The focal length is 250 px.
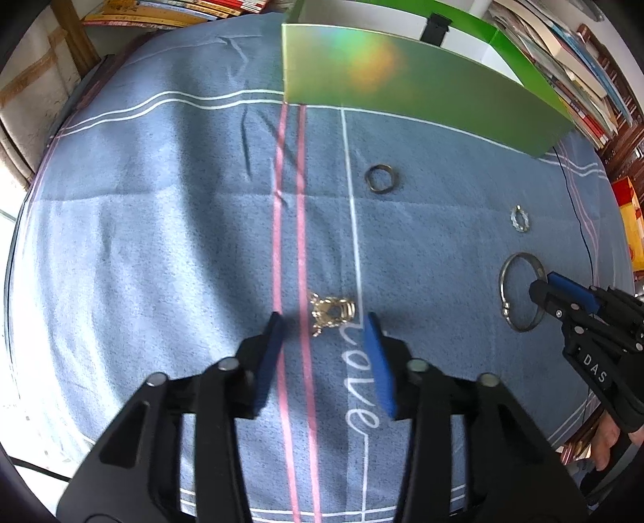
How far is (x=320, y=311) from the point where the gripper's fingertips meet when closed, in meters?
0.005

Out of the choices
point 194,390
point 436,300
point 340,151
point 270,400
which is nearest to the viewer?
point 194,390

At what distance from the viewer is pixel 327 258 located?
0.461 ft

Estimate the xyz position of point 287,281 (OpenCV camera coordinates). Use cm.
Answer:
(-1.9, 1.4, 13.5)

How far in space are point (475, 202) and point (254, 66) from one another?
0.232 metres

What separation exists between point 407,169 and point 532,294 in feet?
0.454

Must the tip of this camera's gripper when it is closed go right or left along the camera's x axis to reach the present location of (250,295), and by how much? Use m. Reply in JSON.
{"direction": "left", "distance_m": 0.040}

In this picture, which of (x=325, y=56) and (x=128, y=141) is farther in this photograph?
(x=128, y=141)

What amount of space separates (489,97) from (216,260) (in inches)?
9.16

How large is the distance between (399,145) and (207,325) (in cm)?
17.7

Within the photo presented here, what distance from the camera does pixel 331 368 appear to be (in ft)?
0.407

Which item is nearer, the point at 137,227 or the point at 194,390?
the point at 194,390

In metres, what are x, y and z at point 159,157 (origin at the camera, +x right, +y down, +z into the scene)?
(-0.124, -0.075, 0.147)

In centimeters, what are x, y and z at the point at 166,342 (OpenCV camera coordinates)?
(-9.3, 5.2, 12.0)

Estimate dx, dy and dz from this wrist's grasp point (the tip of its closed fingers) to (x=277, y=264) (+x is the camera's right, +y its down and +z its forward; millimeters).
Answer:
(-25, -30, 7)

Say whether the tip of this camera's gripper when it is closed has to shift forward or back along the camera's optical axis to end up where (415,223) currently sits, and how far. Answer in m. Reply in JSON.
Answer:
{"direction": "forward", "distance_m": 0.020}

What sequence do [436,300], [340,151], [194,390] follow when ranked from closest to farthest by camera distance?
[194,390], [436,300], [340,151]

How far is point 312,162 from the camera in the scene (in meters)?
0.156

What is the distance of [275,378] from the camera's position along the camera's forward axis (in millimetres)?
120

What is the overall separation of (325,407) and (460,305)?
0.338ft

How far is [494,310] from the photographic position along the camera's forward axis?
0.139m

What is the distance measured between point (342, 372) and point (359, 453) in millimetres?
56

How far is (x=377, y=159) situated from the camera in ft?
0.528

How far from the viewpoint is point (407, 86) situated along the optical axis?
0.143m

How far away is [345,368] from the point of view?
0.125 m

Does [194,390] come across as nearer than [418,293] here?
Yes

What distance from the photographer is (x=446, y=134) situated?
0.175 meters
